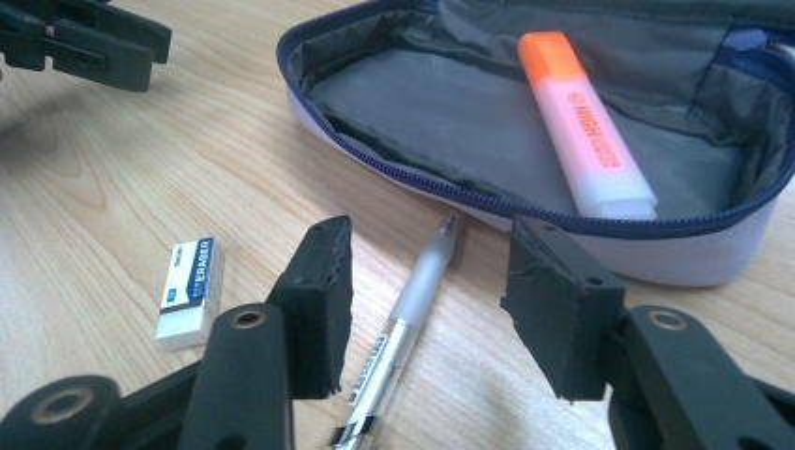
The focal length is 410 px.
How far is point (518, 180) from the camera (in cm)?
17.3
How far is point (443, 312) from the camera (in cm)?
14.8
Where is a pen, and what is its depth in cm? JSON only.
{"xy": [405, 327], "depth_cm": 13.7}
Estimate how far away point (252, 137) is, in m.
0.230
